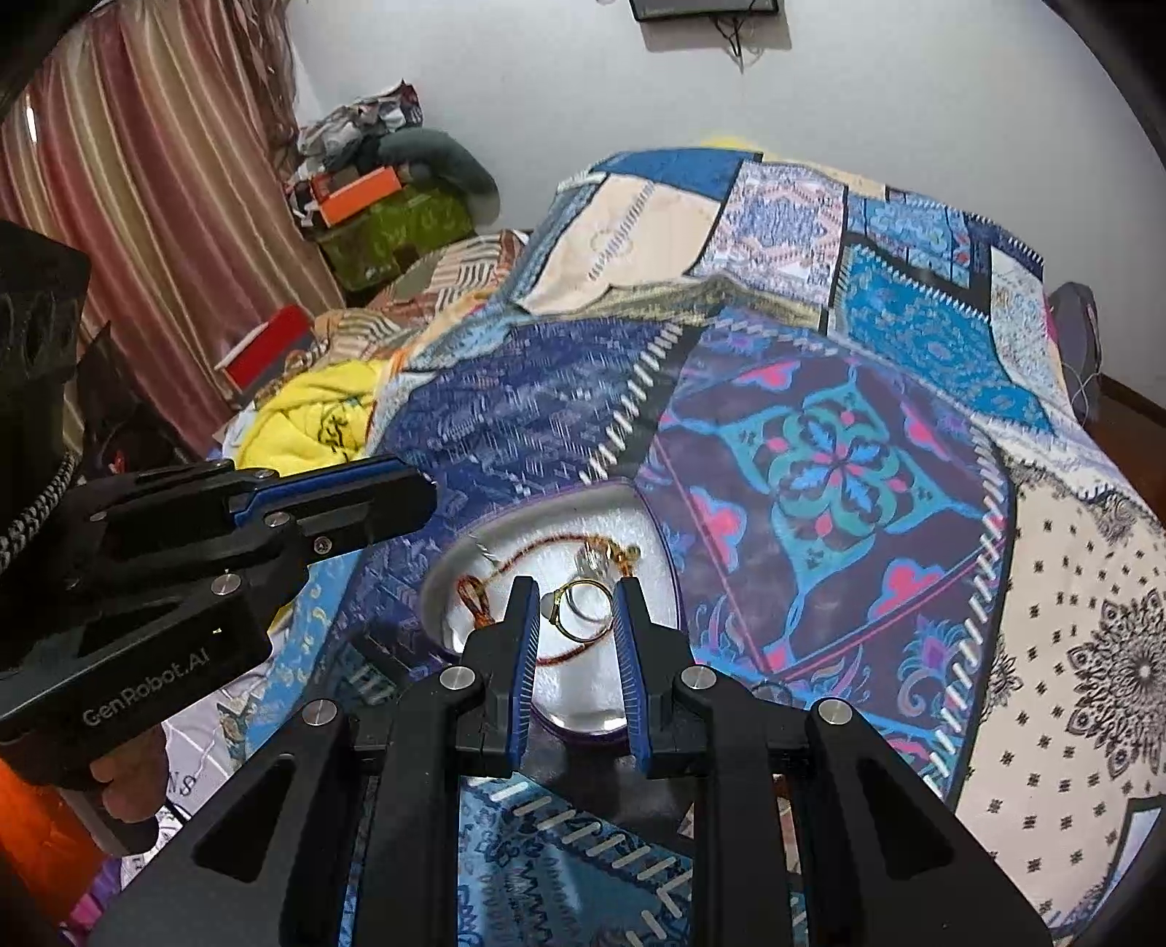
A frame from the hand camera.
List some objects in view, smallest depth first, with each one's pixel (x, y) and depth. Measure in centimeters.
silver metal tray: [580, 696]; 14.0 cm
yellow cloth: [319, 418]; 45.7 cm
red box: [249, 364]; 93.9 cm
orange box: [350, 199]; 114.4 cm
green storage trunk: [374, 247]; 131.3 cm

